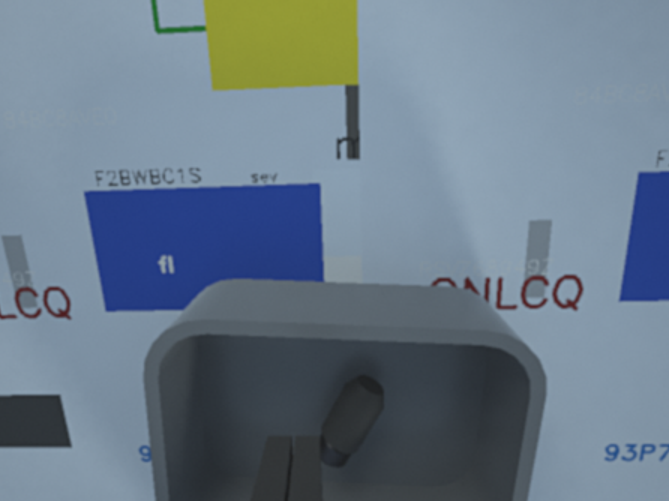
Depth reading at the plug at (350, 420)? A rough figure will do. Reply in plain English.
Close to 20 cm.
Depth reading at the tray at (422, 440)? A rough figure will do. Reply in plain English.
Close to 23 cm.
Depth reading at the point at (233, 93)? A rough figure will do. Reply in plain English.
Close to 19 cm.
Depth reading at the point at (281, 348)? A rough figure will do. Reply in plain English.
Close to 21 cm.
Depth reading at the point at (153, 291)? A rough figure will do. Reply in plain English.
Close to 21 cm.
